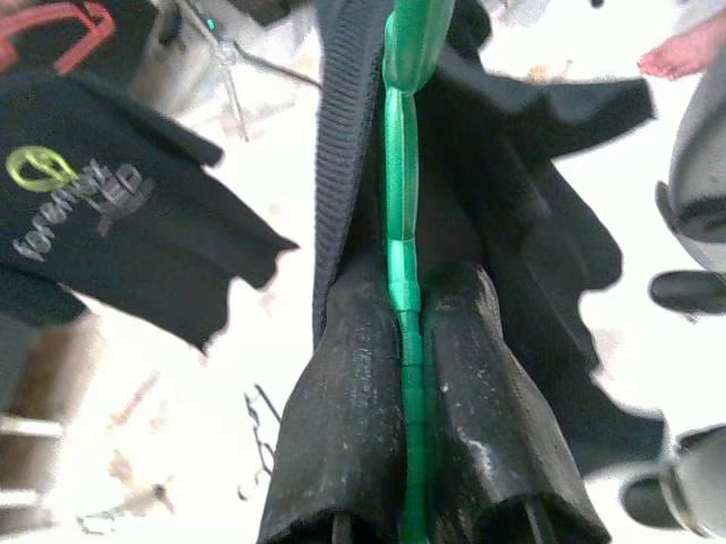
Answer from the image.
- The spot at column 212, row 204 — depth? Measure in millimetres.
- Approx. 816 millimetres.
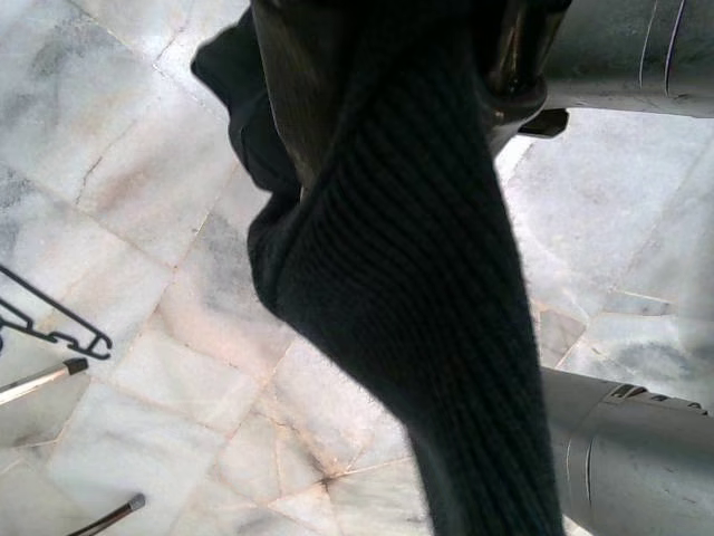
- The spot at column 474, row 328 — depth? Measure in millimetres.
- Approx. 75 millimetres.
